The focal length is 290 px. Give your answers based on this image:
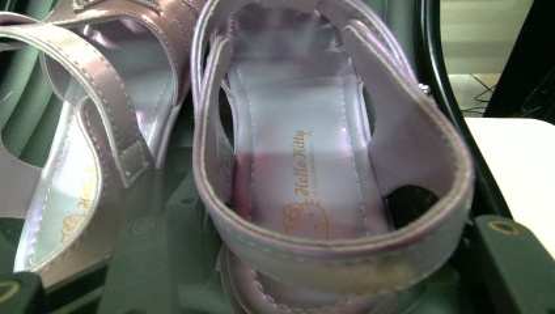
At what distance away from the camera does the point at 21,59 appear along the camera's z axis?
6.94 inches

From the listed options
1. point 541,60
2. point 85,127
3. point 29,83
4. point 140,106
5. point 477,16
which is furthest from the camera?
point 477,16

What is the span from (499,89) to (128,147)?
1.45m

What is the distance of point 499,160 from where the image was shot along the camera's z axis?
328 millimetres

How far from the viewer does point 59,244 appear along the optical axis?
112 mm

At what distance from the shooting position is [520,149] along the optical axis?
1.112ft

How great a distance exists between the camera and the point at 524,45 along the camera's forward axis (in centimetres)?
102.2

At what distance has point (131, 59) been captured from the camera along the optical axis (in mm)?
146

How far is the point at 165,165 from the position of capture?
121 mm

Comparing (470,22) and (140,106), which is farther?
(470,22)

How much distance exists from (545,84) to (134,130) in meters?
1.37

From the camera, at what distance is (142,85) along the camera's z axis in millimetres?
143

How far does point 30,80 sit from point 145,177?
14.0cm

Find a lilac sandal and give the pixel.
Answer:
(308, 162)

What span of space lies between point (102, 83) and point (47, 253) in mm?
75

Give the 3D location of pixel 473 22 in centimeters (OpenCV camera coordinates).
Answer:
(106.0, -72.3, 152.5)

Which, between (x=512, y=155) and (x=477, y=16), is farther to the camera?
(x=477, y=16)

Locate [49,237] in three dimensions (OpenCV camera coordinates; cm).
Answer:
(-9.1, 3.2, 11.3)
